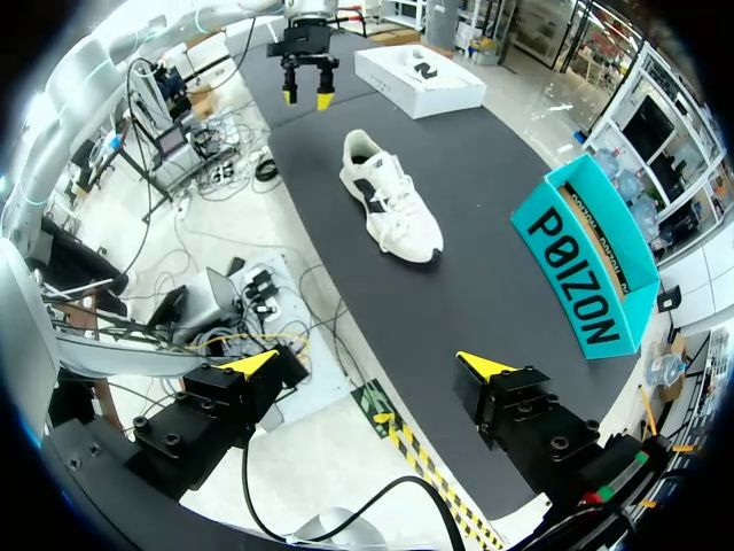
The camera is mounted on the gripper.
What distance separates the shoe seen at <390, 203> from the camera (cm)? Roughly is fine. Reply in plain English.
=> The depth of the shoe seen at <390, 203> is 41 cm.
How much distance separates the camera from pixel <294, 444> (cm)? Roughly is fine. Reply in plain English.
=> From where the picture was taken, pixel <294, 444> is about 98 cm away.
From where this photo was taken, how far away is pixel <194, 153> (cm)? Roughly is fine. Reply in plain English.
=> Measured from the camera, pixel <194, 153> is 133 cm away.
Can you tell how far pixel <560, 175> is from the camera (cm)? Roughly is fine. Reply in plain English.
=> In camera coordinates, pixel <560, 175> has a depth of 39 cm.
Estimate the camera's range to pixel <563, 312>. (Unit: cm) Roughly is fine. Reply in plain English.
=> From the viewpoint of this photo, pixel <563, 312> is 41 cm away.
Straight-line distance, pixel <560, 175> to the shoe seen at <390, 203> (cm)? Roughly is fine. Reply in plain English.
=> Straight-line distance, pixel <560, 175> to the shoe seen at <390, 203>: 41 cm.
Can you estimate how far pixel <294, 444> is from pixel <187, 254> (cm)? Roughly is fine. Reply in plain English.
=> Measured point to point, pixel <187, 254> and pixel <294, 444> are 137 cm apart.
